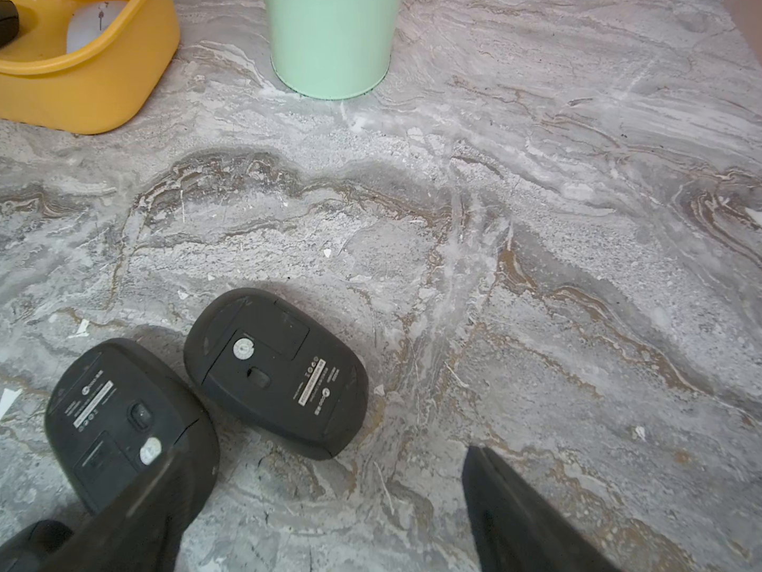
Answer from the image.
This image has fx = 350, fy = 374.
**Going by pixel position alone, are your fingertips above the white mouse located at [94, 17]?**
no

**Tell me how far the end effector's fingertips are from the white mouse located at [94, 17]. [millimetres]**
about 375 millimetres

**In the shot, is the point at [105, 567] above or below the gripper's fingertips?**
below

